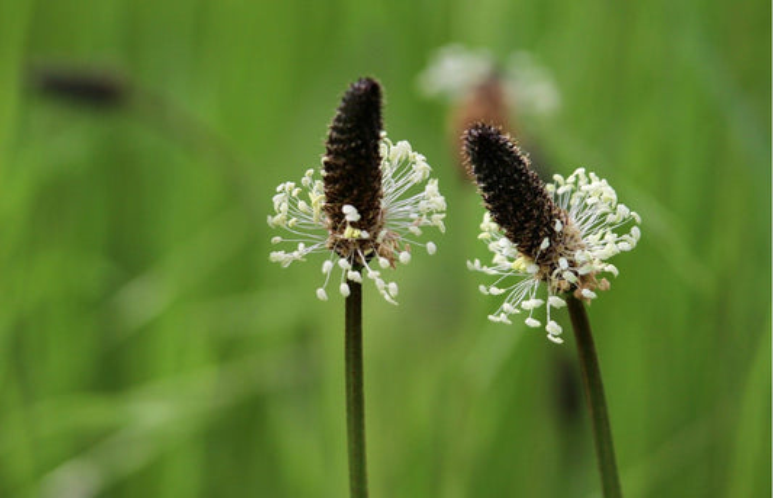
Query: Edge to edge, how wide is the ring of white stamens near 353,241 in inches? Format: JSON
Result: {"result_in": 0.9}
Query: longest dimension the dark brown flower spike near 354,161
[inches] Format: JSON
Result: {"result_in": 0.7}
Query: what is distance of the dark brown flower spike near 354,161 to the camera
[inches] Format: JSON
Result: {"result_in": 6.5}
